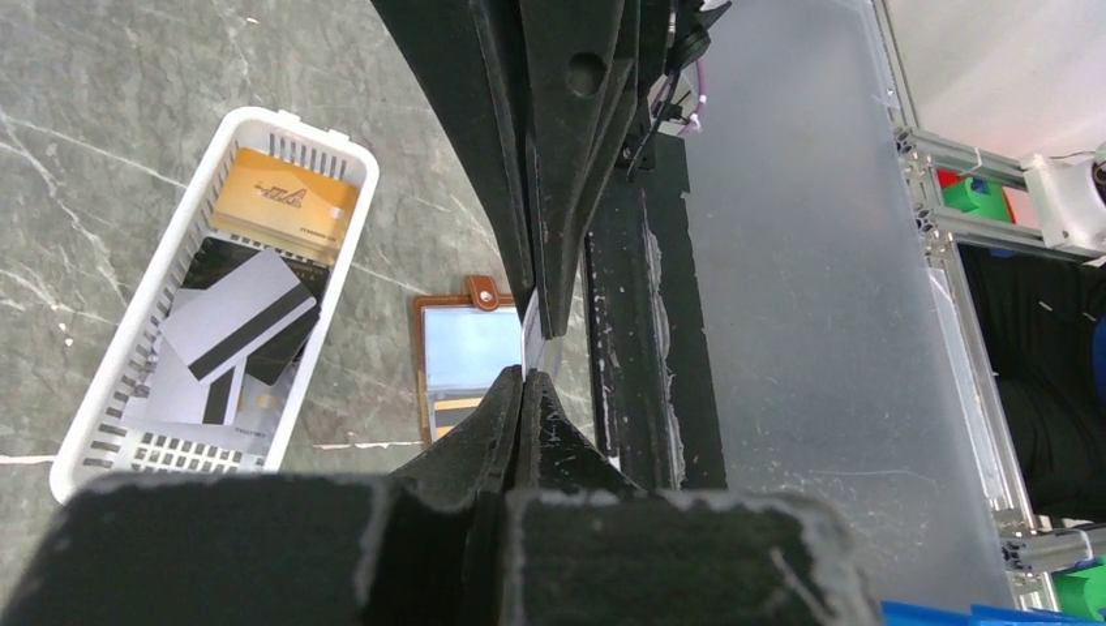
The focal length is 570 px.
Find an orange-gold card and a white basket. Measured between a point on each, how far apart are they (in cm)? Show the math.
Orange-gold card: at (278, 196), depth: about 40.3 cm
White basket: at (104, 446), depth: about 33.6 cm
Offset in the image plane: about 18.0 cm
Depth offset = 40.3 - 33.6 = 6.7 cm
Total distance = sqrt(offset in the image plane^2 + depth offset^2) = sqrt(18.0^2 + 6.7^2) = 19.2 cm
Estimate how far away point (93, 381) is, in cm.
31.0
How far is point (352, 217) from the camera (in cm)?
39.7
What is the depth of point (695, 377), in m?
0.525
